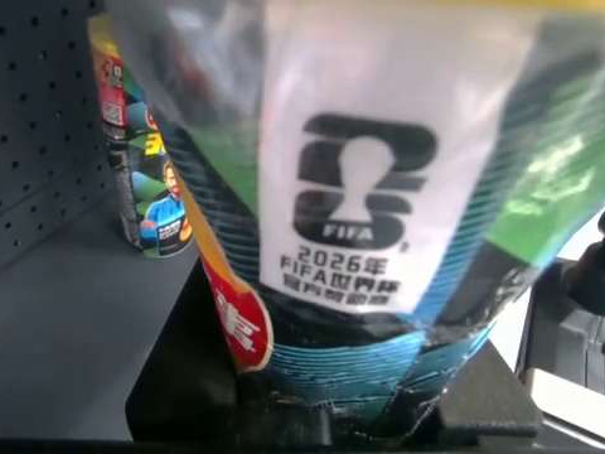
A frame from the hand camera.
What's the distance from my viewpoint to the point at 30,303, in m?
I'd estimate 0.318 meters.
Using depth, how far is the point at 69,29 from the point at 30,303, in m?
Approximately 0.211 meters.
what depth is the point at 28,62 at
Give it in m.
The depth is 0.272 meters.
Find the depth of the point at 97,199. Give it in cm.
Around 40.6 centimeters.
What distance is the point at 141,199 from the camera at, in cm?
That's 30.5 centimeters.
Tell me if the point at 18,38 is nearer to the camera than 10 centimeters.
No
